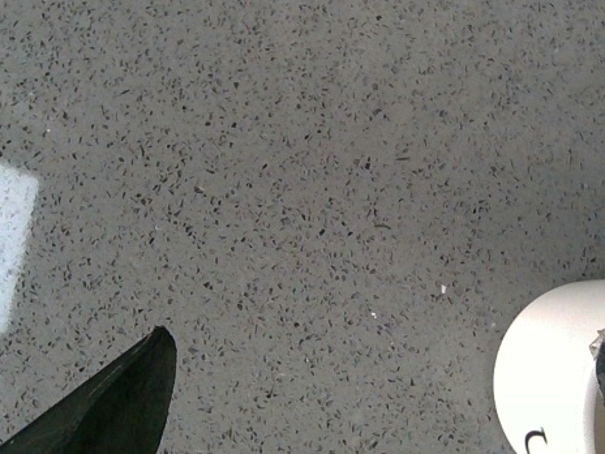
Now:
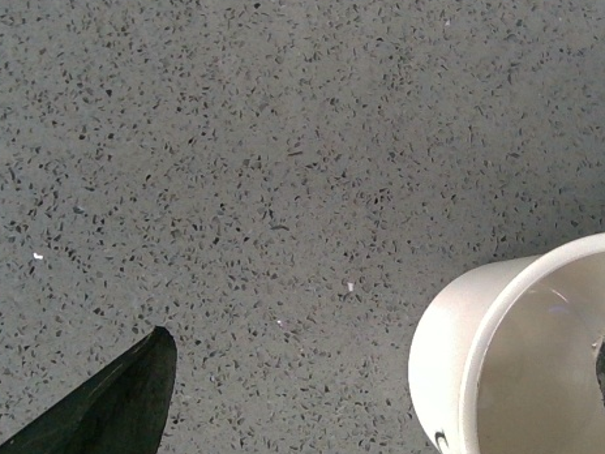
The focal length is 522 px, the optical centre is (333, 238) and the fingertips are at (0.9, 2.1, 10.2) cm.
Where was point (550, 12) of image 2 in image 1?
out of view
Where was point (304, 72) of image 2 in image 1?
[417, 83]
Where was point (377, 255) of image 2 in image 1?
[471, 261]
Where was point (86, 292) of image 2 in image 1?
[198, 266]
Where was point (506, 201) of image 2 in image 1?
[599, 224]
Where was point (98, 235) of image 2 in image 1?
[214, 215]
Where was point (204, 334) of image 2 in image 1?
[302, 317]
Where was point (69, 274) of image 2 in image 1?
[185, 248]
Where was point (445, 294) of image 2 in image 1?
[535, 306]
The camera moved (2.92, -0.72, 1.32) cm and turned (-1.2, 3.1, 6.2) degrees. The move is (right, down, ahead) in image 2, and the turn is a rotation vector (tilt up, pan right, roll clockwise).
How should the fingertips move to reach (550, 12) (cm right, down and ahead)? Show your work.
Same point in image 1: out of view, so can't triangulate
Depth by eye ≈ 23.0 cm
Right of the camera ≈ 9.7 cm
Down from the camera ≈ -10.1 cm
Offset = (right, down, depth) - fingertips = (9.7, -10.1, 23.0) - (0.9, 2.1, 10.2) = (8.8, -12.2, 12.8) cm
Is that point where the fingertips would close? no
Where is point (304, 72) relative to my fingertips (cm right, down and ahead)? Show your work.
Same point in image 1: (417, 83)
Lens distortion: small
Without the rotation = (417, 83) rotated by (1.2, -3.1, -6.2) degrees = (371, 65)
Parallax in x = 371 - 304 = 67 px
Pixels from centre = 371 - 333 = 38 px
Depth = (focal length · move right - pixels from centre · move ahead) / parallax = (522 · 2.92 - 38 · 1.32) / 67 = (1524.24 - 50.16) / 67 = 1474.08 / 67 = 22.0 cm
Right of the camera = (x - centre x) · depth / focal length = (304 - 333) · 22.0 / 522 = -1.2 cm
Down from the camera = (y - centre y) · depth / focal length = (72 - 238) · 22.0 / 522 = -7.0 cm
Offset = (right, down, depth) - fingertips = (-1.2, -7.0, 22.0) - (0.9, 2.1, 10.2) = (-2.1, -9.1, 11.8) cm
Is that point where the fingertips would close? no
